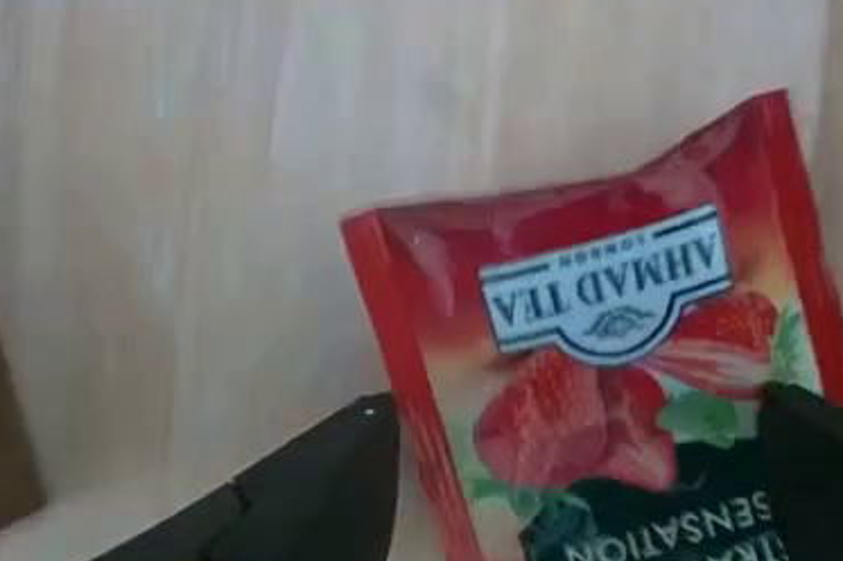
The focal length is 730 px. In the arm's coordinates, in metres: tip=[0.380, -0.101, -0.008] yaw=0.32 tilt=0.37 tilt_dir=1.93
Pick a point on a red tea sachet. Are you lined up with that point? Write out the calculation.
Red tea sachet: pixel (602, 374)
Spot straight below the gripper: (573, 406)
Gap right in the picture ≈ 0.003 m
Gap up in the picture ≈ 0.005 m
Picture right, in the arm's axes = (cos(yaw), sin(yaw)) = (cos(0.32), sin(0.32)) = (0.949, 0.315)
Picture up, in the arm's axes = (-sin(yaw), cos(yaw)) = (-0.315, 0.949)
Move = gap right × picture right + gap up × picture up = 0.003 × (0.949, 0.315) + 0.005 × (-0.315, 0.949) = (0.001, 0.006) m
Goal = tip + move = (0.380, -0.101) + (0.001, 0.006) = (0.381, -0.095) m
Length of the move = √(0.001² + 0.006²) = 0.006 m
Lined up (within 0.02 m)? 0.006 < 0.02, so yes
